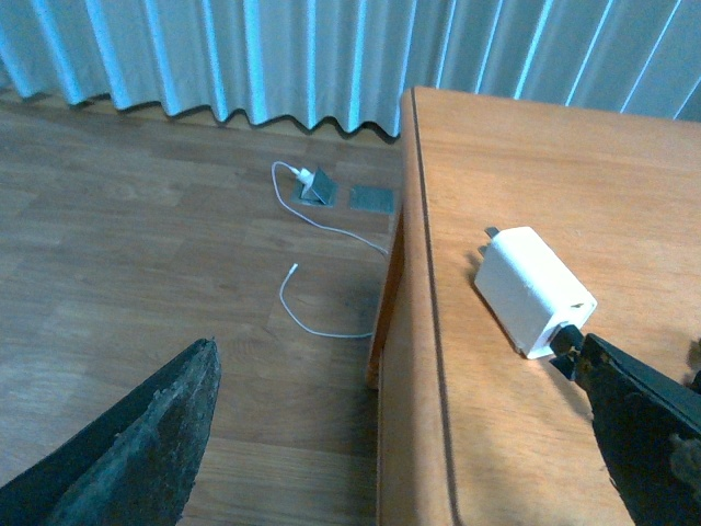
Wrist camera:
<question>Find the real distance, not the image one, between pixel (x=146, y=229) and pixel (x=548, y=47).</question>
<answer>approximately 1153 mm</answer>
<question>camera to pixel (x=548, y=47) distance pls</question>
<answer>approximately 1182 mm</answer>
<question>How far is pixel (x=452, y=510) away from pixel (x=323, y=152)?</question>
<answer>approximately 1316 mm</answer>
<question>Distance of pixel (x=146, y=229) from the lens?</question>
<answer>approximately 1027 mm</answer>
<question>From this vantage point, how far off is pixel (x=147, y=67)?</question>
<answer>approximately 1348 mm</answer>
<question>How far is pixel (x=323, y=152) from where the picture was taken?</question>
<answer>approximately 1378 mm</answer>
<question>Pixel (x=305, y=479) — depth?</question>
<answer>approximately 644 mm</answer>
<question>From the camera, how far is pixel (x=311, y=441)?</question>
<answer>approximately 687 mm</answer>
